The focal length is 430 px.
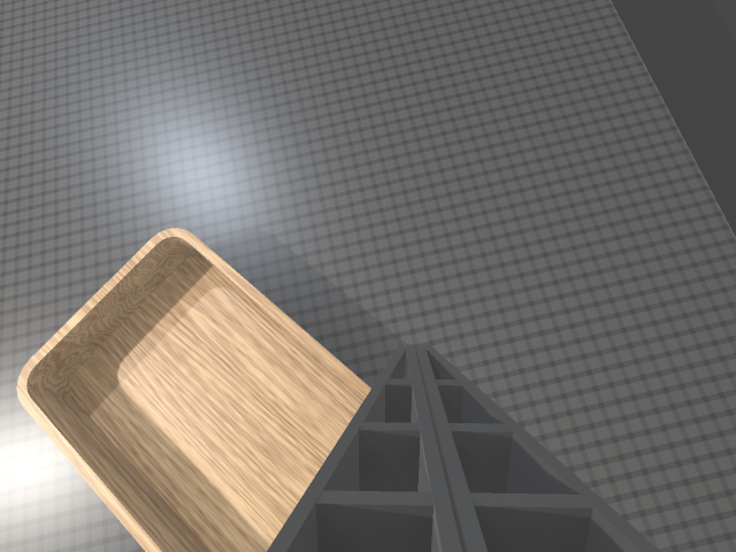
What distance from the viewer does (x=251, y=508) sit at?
0.21m

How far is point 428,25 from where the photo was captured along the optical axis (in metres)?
0.30

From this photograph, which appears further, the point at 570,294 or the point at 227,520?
the point at 570,294

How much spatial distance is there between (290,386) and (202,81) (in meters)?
0.22

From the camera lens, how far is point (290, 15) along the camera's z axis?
309mm

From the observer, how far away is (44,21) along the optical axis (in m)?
0.32

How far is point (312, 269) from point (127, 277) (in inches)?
3.84

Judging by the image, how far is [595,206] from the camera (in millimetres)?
251

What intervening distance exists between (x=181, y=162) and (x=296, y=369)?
157 millimetres

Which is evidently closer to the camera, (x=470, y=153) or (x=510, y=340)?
(x=510, y=340)

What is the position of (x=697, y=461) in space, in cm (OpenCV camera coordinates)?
(16.0, 9.0, 20.9)

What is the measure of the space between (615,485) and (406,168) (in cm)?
20.3

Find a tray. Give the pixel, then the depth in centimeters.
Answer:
(190,400), 23.1 centimeters

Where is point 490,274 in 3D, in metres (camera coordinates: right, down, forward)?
(0.069, -0.001, 0.243)

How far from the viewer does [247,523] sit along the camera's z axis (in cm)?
21.2

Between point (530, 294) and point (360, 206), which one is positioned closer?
point (530, 294)

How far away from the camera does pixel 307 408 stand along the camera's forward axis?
22.6 cm

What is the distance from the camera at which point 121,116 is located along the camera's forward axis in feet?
0.96
